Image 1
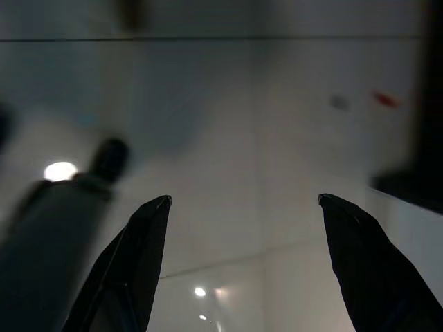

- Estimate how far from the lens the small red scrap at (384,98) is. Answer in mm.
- 909 mm
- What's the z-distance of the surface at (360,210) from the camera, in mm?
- 98 mm
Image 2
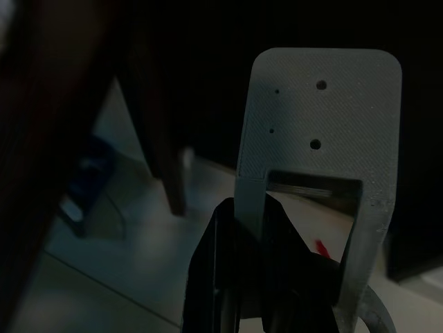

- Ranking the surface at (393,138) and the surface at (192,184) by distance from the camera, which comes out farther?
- the surface at (192,184)
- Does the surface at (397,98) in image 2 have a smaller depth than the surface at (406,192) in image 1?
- yes
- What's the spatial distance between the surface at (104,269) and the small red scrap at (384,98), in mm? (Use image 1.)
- 1036 mm
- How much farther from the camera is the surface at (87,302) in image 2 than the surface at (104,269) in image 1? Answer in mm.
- 777 mm
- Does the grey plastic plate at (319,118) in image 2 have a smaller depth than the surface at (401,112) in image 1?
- yes
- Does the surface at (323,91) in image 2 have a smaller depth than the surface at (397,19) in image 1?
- yes
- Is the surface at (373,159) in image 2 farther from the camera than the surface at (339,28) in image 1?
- no
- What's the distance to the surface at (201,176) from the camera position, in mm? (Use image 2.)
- 900 mm
